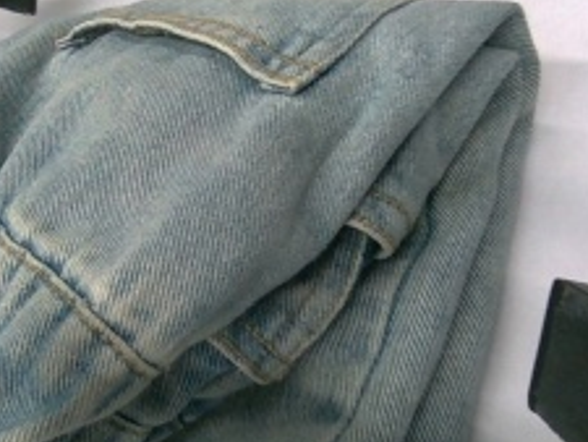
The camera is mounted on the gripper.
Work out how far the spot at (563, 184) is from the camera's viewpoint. ~15.4cm
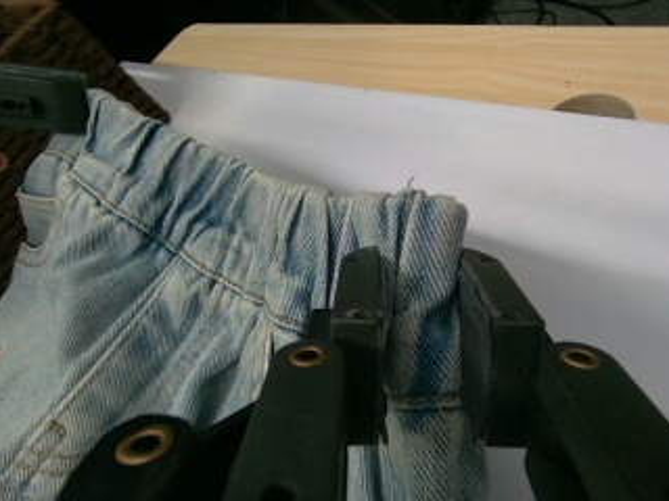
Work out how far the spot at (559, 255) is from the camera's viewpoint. ~19.7cm
